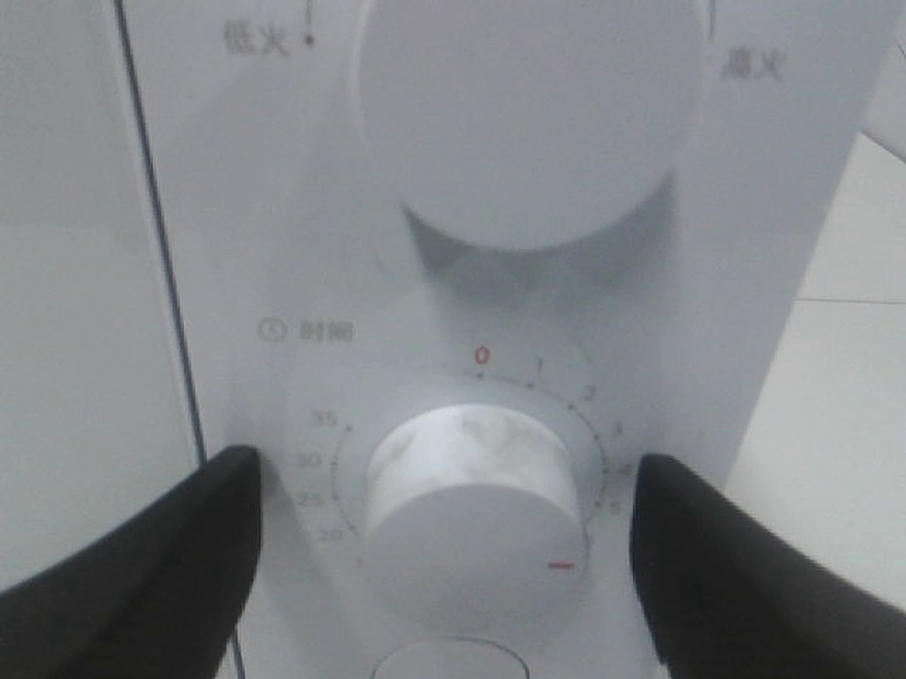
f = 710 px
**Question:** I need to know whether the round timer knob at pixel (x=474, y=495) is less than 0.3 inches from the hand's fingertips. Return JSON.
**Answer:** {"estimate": false}

